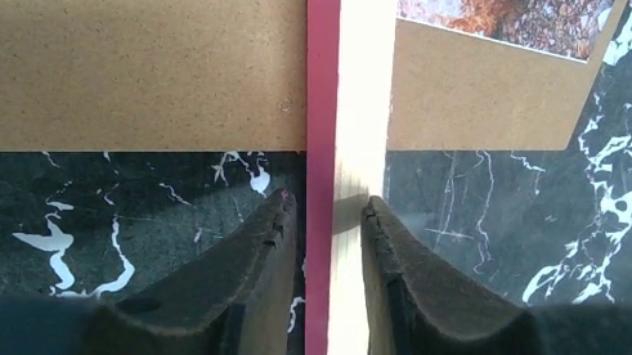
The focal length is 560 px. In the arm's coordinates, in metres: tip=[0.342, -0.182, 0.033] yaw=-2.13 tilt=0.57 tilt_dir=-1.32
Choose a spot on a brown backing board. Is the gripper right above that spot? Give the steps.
Brown backing board: pixel (55, 53)
Where the gripper would land: (316, 189)
Error right in the image ≈ -0.057 m
Error up in the image ≈ 0.044 m
Image right, in the arm's axes = (cos(yaw), sin(yaw)) = (cos(-2.13), sin(-2.13)) = (-0.531, -0.848)
Image up, in the arm's axes = (-sin(yaw), cos(yaw)) = (0.848, -0.531)
Move = error right · image right + error up · image up = -0.057 · (-0.531, -0.848) + 0.044 · (0.848, -0.531) = (0.068, 0.025) m
Target = tip + move = (0.342, -0.182) + (0.068, 0.025) = (0.410, -0.157) m
Length of the move = √(0.068² + 0.025²) = 0.072 m
Lined up (within 0.02 m)? 0.072 ≥ 0.02, so no
